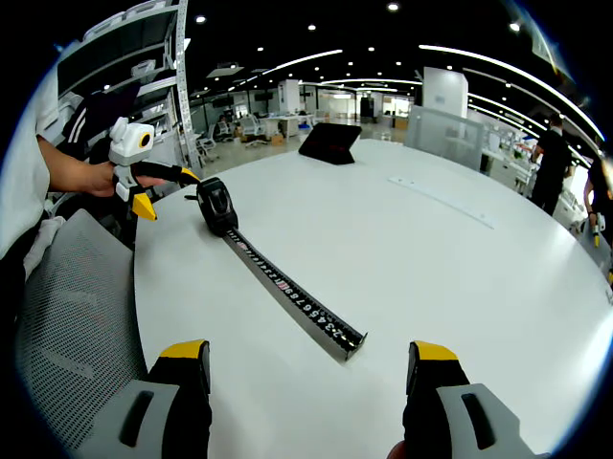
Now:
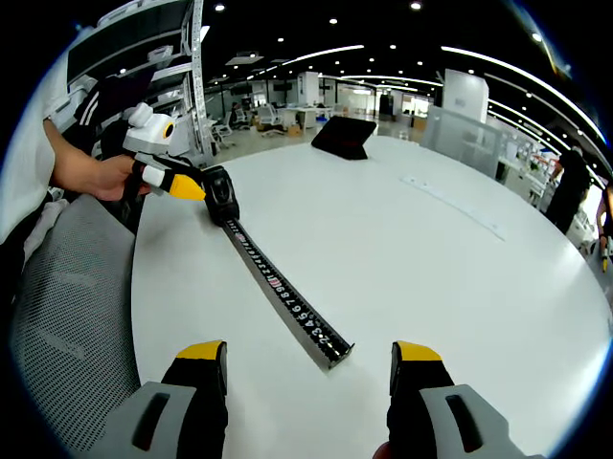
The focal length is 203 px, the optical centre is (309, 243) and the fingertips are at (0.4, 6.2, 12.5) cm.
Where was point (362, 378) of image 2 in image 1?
[376, 366]
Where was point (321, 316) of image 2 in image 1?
[332, 312]
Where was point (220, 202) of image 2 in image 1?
[219, 213]
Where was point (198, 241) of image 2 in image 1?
[199, 251]
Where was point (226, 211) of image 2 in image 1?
[225, 222]
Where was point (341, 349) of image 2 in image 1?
[355, 340]
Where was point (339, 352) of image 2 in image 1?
[353, 343]
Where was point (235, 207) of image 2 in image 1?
[233, 216]
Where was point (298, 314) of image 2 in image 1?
[309, 312]
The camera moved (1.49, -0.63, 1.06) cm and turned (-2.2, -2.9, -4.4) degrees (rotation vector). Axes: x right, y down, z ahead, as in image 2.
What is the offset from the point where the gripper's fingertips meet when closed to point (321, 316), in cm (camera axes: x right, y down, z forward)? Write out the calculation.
In image 1: (332, 312)
Lens distortion: small
Without the rotation = (332, 312) rotated by (2.2, 2.9, 4.4) degrees = (337, 306)
Parallax in x = 337 − 321 = 16 px
Pixels from centre = 337 − 309 = 28 px
Depth = (focal length × move right − pixels from centre × move ahead) ÷ parallax = (203 × 1.49 − 28 × 1.06) ÷ 16 = (302.47 − 29.68) ÷ 16 = 272.79 ÷ 16 = 17.0 cm
Right of the camera ≈ 1.0 cm
Down from the camera ≈ 6.4 cm
Offset = (right, down, depth) − fingertips = (1.0, 6.4, 17.0) − (0.4, 6.2, 12.5) = (0.6, 0.2, 4.5) cm
Between the fingers? no
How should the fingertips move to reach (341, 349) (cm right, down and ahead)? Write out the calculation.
In image 1: (355, 340)
Lens distortion: significant, but it mostly cancels in the depth
Without the rotation = (355, 340) rotated by (2.2, 2.9, 4.4) degrees = (358, 335)
Parallax in x = 358 − 341 = 17 px
Pixels from centre = 358 − 309 = 49 px
Depth = (focal length × move right − pixels from centre × move ahead) ÷ parallax = (203 × 1.49 − 49 × 1.06) ÷ 17 = (302.47 − 51.94) ÷ 17 = 250.53 ÷ 17 = 14.7 cm
Right of the camera ≈ 2.6 cm
Down from the camera ≈ 8.5 cm
Offset = (right, down, depth) − fingertips = (2.6, 8.5, 14.7) − (0.4, 6.2, 12.5) = (2.2, 2.3, 2.2) cm
Between the fingers? no
